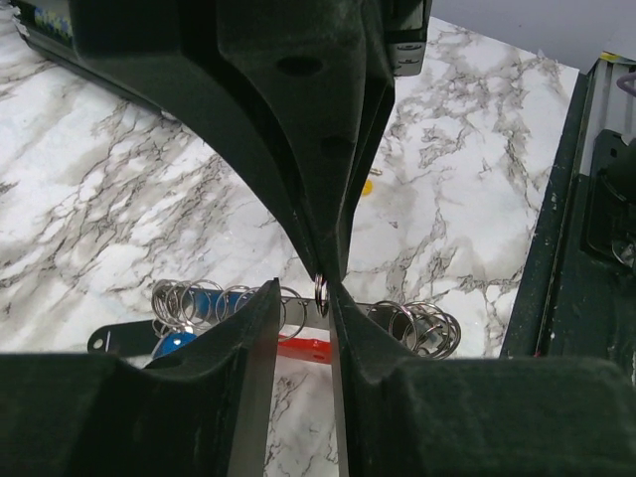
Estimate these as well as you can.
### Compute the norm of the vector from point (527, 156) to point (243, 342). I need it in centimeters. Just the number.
40.5

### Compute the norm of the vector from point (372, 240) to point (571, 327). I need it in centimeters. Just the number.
16.1

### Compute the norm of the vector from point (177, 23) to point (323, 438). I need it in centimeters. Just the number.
21.8

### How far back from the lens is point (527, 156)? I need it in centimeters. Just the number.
40.1

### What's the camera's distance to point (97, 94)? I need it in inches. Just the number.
14.8

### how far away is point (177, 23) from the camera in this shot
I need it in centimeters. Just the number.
6.0

